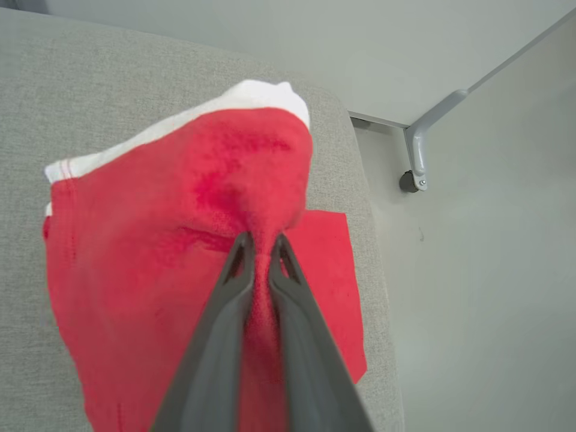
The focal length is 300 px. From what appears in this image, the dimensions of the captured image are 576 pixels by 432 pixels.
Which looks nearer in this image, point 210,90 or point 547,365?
point 210,90

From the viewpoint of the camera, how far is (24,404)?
6.61 inches

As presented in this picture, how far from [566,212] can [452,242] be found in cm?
82.0

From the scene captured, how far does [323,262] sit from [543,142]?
1.63 meters

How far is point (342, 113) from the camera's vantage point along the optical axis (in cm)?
42.1

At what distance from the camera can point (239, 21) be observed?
565 millimetres

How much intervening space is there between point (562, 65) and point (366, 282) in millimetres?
1759

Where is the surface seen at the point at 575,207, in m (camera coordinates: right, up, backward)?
(1.197, 0.037, -1.342)

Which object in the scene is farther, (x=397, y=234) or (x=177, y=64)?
(x=397, y=234)

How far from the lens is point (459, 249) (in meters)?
0.90

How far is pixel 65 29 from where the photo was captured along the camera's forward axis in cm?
27.1

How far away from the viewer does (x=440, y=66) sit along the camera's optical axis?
0.74m

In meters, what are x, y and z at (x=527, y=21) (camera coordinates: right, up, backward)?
(0.492, 0.401, -0.642)

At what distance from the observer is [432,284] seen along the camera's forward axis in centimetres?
82.9

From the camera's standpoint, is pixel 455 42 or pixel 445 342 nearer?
pixel 455 42

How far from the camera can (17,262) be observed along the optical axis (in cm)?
18.7

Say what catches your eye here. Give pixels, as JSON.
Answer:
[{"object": "grey metal leg", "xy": [419, 138]}]

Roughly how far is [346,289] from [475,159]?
38.37 inches
